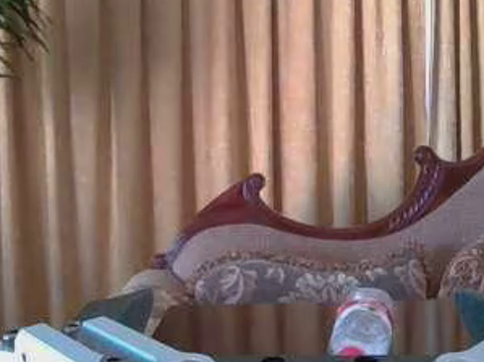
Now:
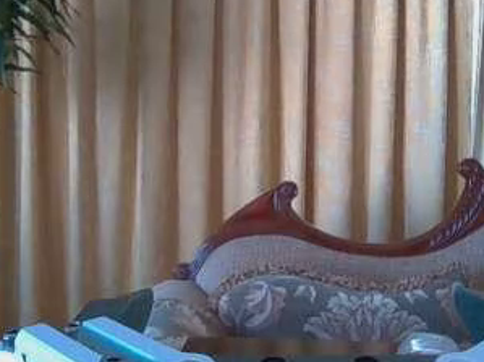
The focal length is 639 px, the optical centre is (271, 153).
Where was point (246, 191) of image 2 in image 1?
[218, 183]
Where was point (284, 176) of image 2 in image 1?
[252, 169]
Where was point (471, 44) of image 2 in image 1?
[424, 39]
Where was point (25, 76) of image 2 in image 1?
[1, 82]
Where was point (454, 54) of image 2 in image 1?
[408, 48]
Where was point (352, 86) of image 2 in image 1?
[314, 81]
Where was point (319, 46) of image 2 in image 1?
[282, 44]
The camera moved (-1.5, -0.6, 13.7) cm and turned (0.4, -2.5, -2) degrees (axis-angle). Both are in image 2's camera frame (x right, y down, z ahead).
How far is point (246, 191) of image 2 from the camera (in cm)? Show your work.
Same point in image 1: (218, 183)
Lens distortion: small
With the camera's turn undone = (218, 183) rotated by (-0.4, 2.5, 2) degrees = (245, 186)
Disparity in y = 186 - 191 = -5 px, too small to triangulate
Depth by eye ~ 247.5 cm
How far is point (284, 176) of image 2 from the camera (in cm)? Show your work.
Same point in image 1: (252, 169)
Lens distortion: small
With the camera's turn undone = (252, 169) rotated by (-0.4, 2.5, 2) degrees = (279, 173)
Disparity in x = 279 - 284 = -5 px, too small to triangulate
Depth by eye ~ 248.2 cm
